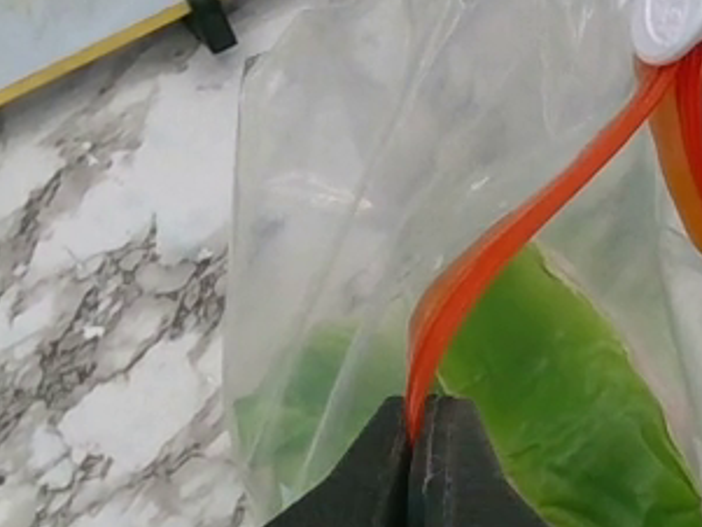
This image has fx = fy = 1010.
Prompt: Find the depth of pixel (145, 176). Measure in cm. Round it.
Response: 47 centimeters.

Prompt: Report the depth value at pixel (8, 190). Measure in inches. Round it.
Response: 19 inches.

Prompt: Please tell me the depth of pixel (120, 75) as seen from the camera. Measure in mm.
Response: 495 millimeters.

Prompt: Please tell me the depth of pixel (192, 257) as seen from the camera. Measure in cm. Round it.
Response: 44 centimeters.

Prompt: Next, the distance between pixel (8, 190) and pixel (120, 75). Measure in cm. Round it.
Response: 7 centimeters.

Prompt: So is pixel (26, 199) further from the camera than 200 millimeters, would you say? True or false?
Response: True.

